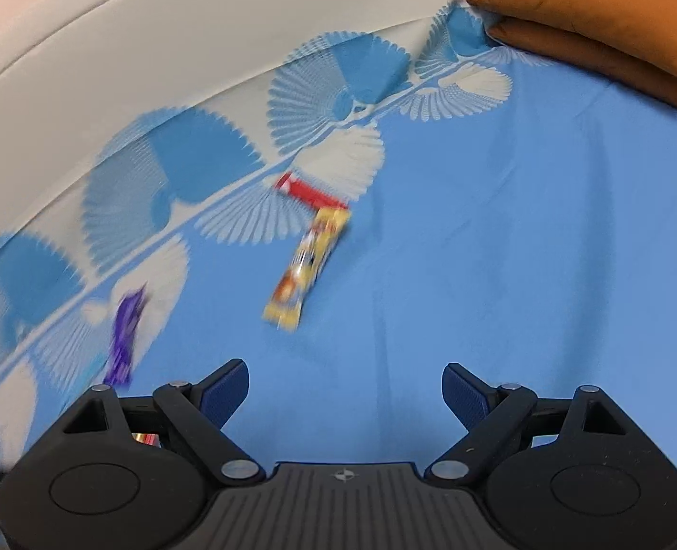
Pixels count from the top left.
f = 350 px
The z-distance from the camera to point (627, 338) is 188 millimeters.
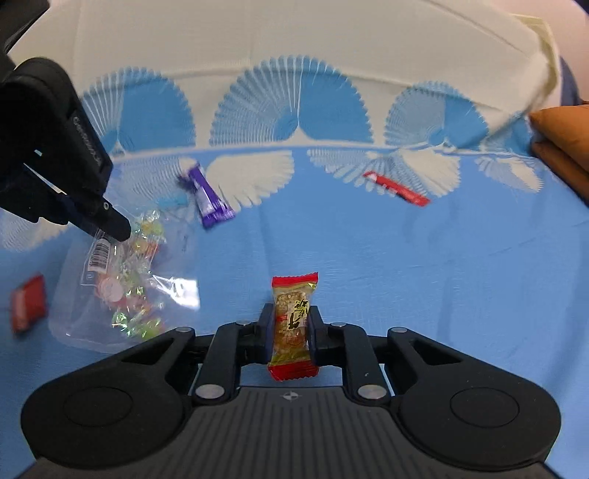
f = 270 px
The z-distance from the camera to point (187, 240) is 268 millimeters.
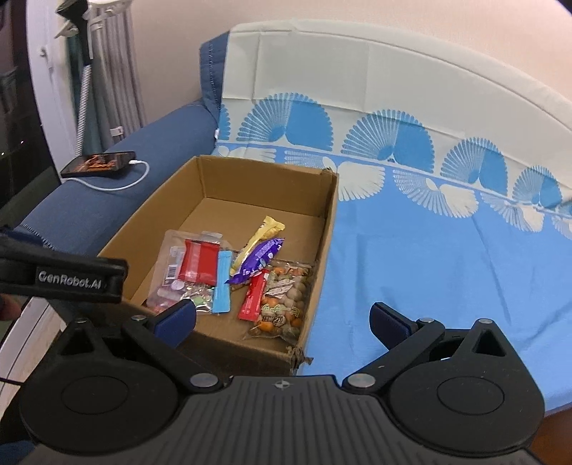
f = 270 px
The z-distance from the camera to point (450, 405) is 42 millimeters.
